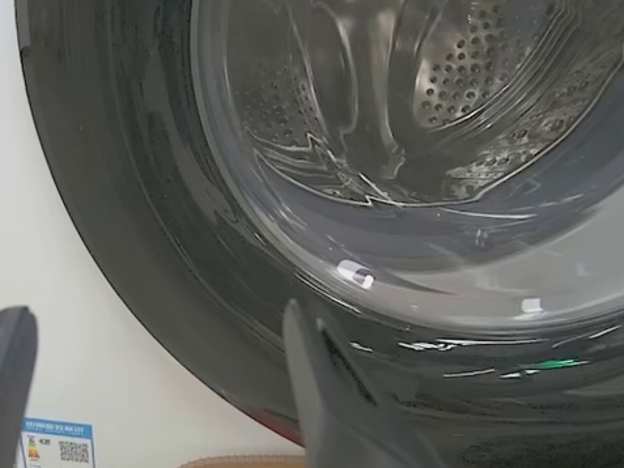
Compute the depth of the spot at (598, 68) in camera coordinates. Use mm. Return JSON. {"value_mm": 419}
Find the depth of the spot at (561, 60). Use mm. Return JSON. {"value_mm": 416}
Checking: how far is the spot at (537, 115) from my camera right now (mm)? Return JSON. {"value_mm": 435}
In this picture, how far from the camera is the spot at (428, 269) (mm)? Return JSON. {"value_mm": 459}
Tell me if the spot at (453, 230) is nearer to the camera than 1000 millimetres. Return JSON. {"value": true}
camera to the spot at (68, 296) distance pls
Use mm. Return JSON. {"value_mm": 440}
